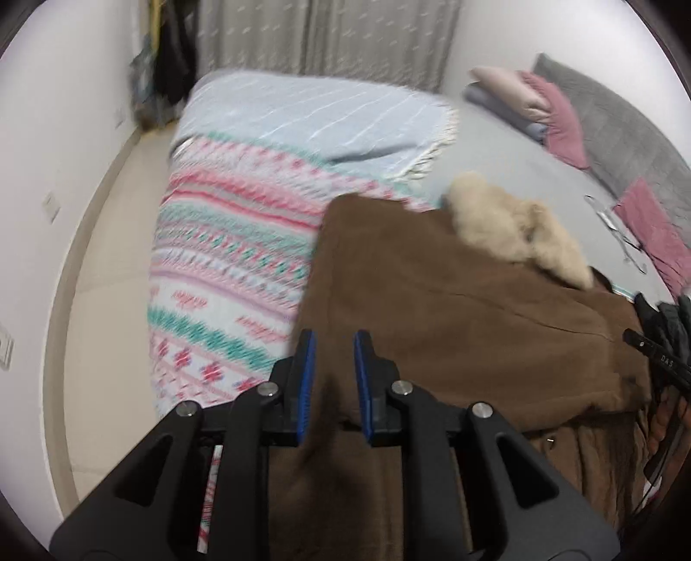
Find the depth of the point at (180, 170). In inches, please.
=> I'd estimate 12.7 inches.
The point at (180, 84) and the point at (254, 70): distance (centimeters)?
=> Somewhere around 54.0 centimeters.
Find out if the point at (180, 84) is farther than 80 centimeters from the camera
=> yes
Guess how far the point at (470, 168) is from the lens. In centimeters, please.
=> Depth: 56.3 centimeters.
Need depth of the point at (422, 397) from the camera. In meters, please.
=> It's roughly 0.074 meters from the lens.
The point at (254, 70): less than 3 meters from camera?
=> yes
